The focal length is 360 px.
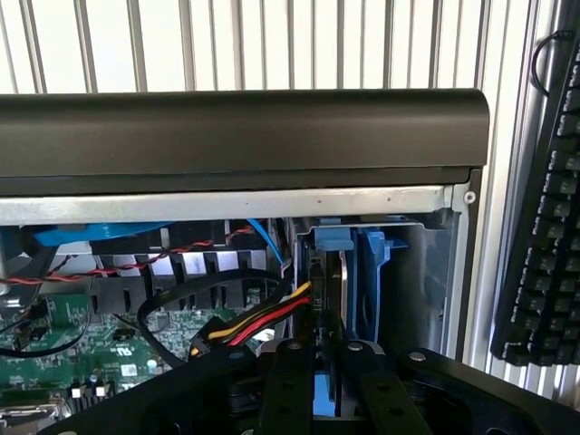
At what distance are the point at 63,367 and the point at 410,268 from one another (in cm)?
31.4

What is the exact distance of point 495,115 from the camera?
0.310 meters

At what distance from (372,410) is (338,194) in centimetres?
8.5

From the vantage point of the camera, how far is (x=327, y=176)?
140 millimetres

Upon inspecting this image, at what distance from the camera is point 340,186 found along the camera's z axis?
0.142m

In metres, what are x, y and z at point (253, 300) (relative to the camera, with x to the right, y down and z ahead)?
(-0.025, 0.053, 0.241)

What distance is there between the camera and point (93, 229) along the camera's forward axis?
0.146m

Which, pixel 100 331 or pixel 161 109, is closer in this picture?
pixel 161 109

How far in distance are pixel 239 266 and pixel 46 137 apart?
4.93 inches

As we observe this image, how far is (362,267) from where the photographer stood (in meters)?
0.204

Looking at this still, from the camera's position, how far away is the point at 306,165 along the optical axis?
0.449 feet

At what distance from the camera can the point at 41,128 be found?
13.0 centimetres

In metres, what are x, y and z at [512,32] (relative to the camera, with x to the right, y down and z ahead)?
(0.184, -0.156, 0.291)

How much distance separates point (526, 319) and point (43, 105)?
0.381m

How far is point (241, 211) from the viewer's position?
0.463 feet

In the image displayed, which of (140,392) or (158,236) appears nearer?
(140,392)

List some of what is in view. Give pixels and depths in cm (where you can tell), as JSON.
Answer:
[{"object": "black keyboard", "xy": [544, 227], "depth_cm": 30.2}, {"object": "disk", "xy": [326, 402]}]

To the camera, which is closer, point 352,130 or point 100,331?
point 352,130
